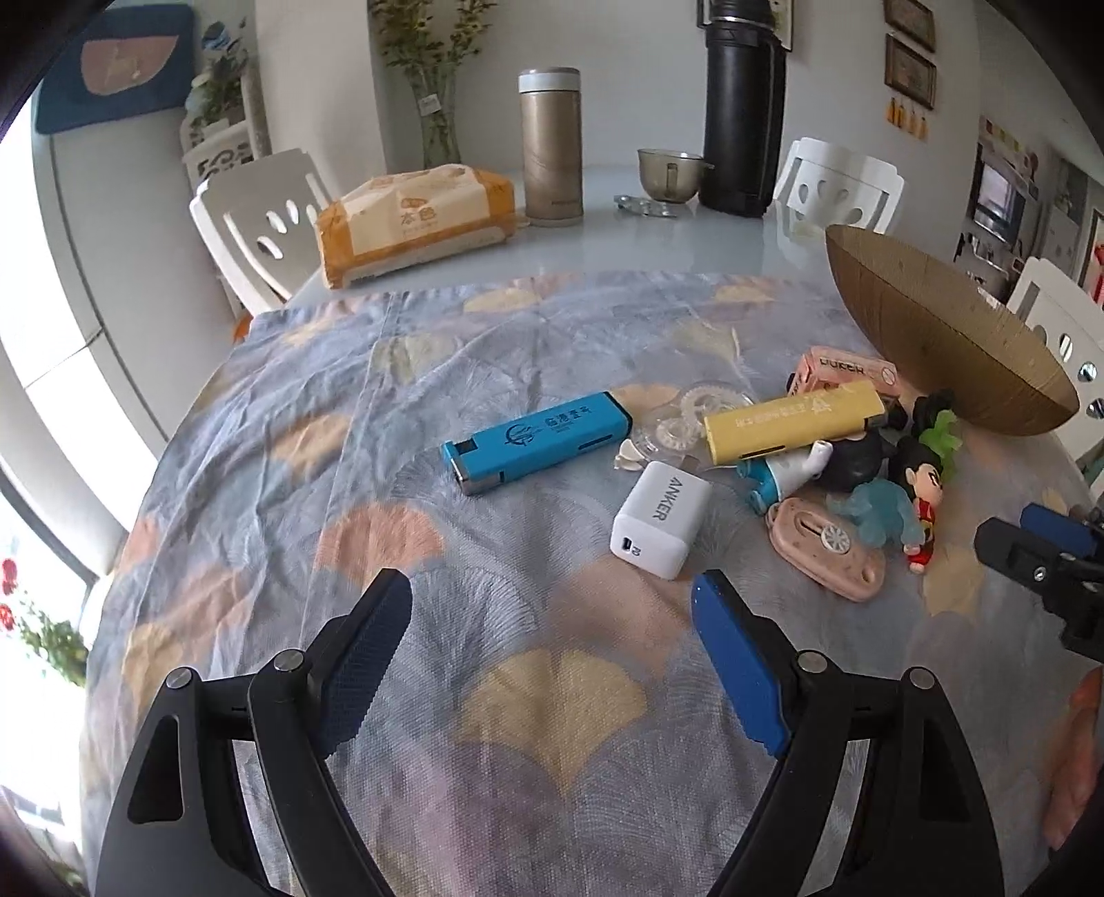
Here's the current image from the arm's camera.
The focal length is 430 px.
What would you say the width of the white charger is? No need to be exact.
about 26 millimeters
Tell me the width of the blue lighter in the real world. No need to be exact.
about 25 millimeters
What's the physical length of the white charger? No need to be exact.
about 36 millimeters
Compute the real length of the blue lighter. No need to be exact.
about 80 millimeters
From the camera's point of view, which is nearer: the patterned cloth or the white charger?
the patterned cloth
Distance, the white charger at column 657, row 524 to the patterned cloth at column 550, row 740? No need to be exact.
about 75 millimeters
